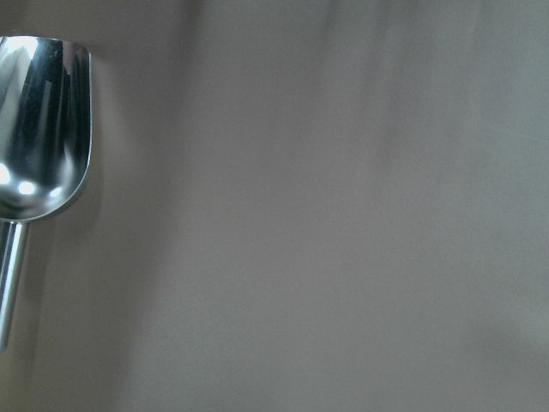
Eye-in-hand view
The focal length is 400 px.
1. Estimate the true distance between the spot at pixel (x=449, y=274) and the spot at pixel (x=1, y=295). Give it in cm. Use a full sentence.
As the crow flies, the spot at pixel (x=449, y=274) to the spot at pixel (x=1, y=295) is 35.8 cm.
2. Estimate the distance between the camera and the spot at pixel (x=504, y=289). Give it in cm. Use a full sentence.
The distance between the lens and the spot at pixel (x=504, y=289) is 35.5 cm.
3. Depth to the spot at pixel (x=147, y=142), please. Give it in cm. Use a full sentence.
By my estimate, the spot at pixel (x=147, y=142) is 32.8 cm from the camera.
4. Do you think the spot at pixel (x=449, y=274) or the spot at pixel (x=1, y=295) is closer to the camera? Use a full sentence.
Comparing how far the spot at pixel (x=449, y=274) and the spot at pixel (x=1, y=295) are from the camera, the nearer is the spot at pixel (x=1, y=295).
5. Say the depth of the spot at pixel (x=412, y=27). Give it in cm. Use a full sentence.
In camera coordinates, the spot at pixel (x=412, y=27) has a depth of 33.4 cm.
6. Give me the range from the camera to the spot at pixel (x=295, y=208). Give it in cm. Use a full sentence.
In this image, the depth of the spot at pixel (x=295, y=208) is roughly 33.9 cm.
